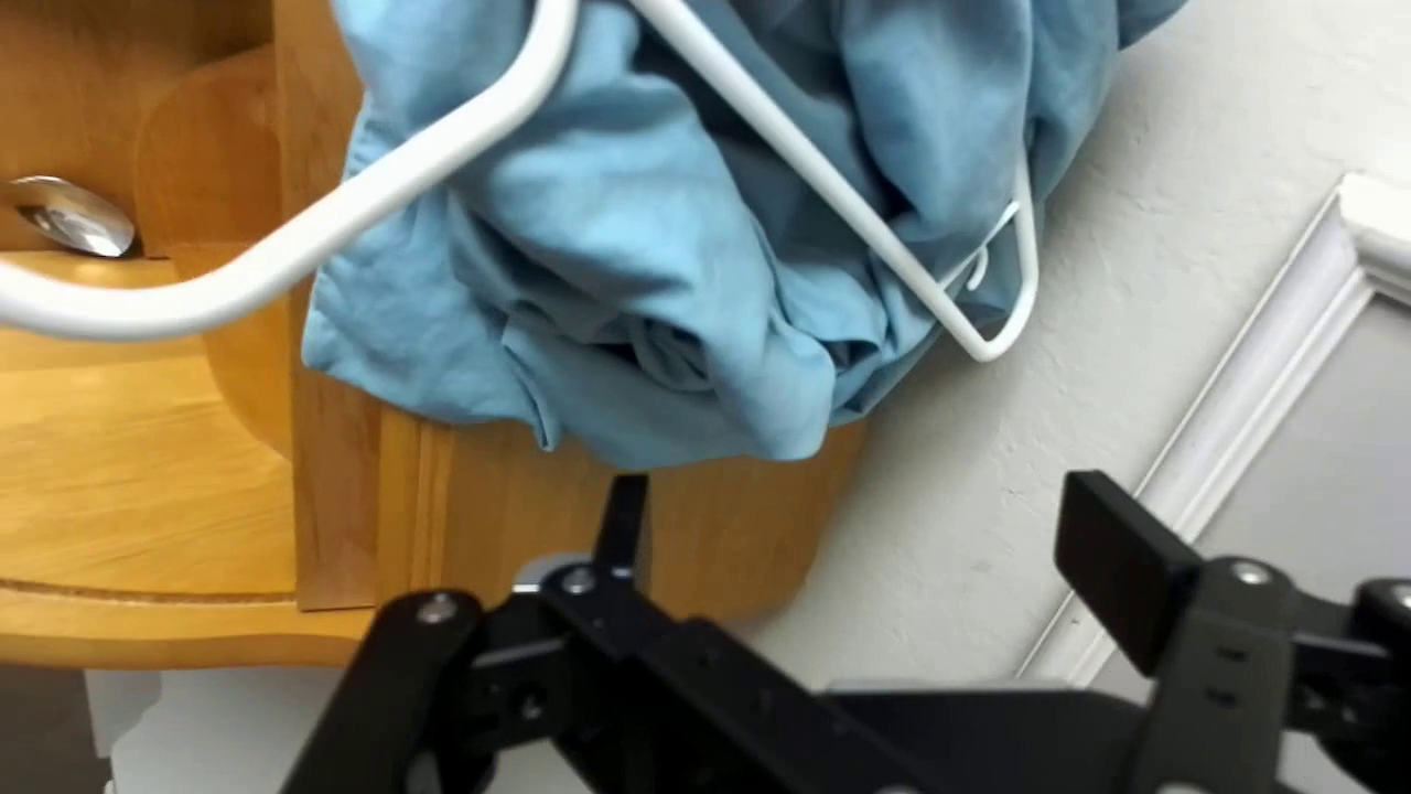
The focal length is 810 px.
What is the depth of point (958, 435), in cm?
39.8
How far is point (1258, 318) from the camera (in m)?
0.283
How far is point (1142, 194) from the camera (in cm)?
31.5
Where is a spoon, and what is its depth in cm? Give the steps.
Pixel: (77, 215)
Opposite edges: (53, 242), (81, 186)
Apparent span = √((81 − 53)² + (242 − 186)²) = 63 px
Actual span ≈ 4.0 cm
Distance = focal length × actual span / apparent span = 810 × 4.0 / 63 = 51.4 cm
